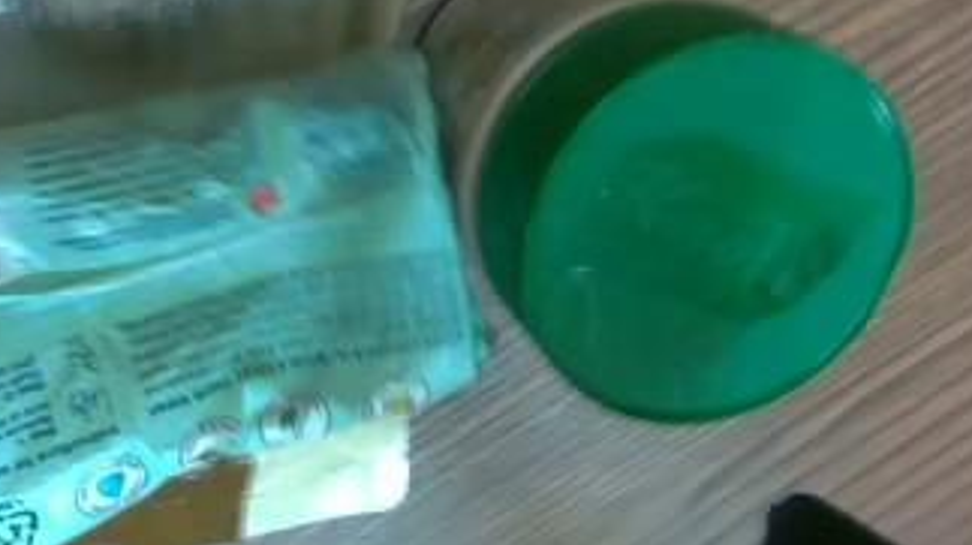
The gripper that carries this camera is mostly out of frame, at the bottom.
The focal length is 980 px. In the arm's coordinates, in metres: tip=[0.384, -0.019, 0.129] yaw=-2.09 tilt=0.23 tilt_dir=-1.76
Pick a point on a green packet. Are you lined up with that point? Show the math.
Green packet: pixel (139, 290)
Going straight down, the gripper lands at: (276, 224)
Offset right in the image ≈ -0.024 m
Offset up in the image ≈ -0.008 m
Image right, in the arm's axes = (cos(yaw), sin(yaw)) = (cos(-2.09), sin(-2.09)) = (-0.496, -0.868)
Image up, in the arm's axes = (-sin(yaw), cos(yaw)) = (0.868, -0.496)
Move = offset right · image right + offset up · image up = -0.024 · (-0.496, -0.868) + (-0.008) · (0.868, -0.496) = (0.005, 0.025) m
Target = tip + move = (0.384, -0.019) + (0.005, 0.025) = (0.389, 0.006) m
Distance to move = √(0.005² + 0.025²) = 0.025 m
Lined up (within 0.02 m)? 0.025 ≥ 0.02, so no
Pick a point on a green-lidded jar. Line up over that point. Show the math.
Green-lidded jar: pixel (681, 158)
Going straight down, the gripper lands at: (276, 224)
Offset right in the image ≈ 0.056 m
Offset up in the image ≈ 0.018 m
Image right, in the arm's axes = (cos(yaw), sin(yaw)) = (cos(-2.09), sin(-2.09)) = (-0.496, -0.868)
Image up, in the arm's axes = (-sin(yaw), cos(yaw)) = (0.868, -0.496)
Move = offset right · image right + offset up · image up = 0.056 · (-0.496, -0.868) + 0.018 · (0.868, -0.496) = (-0.012, -0.058) m
Target = tip + move = (0.384, -0.019) + (-0.012, -0.058) = (0.372, -0.077) m
Distance to move = √((-0.012)² + (-0.058)²) = 0.059 m
Lined up to begin with (within 0.02 m)? 0.059 ≥ 0.02, so no
